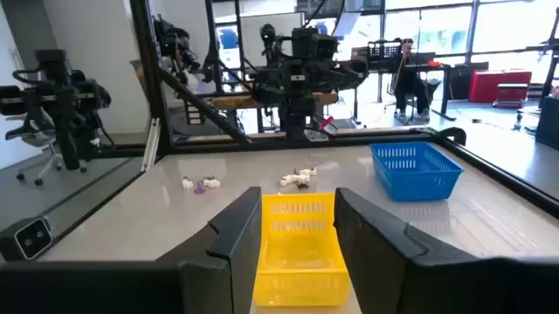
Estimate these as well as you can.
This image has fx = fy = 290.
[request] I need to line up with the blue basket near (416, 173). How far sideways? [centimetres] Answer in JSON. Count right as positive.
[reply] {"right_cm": 20.1}
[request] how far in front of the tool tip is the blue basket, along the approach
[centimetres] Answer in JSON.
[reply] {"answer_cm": 30.4}
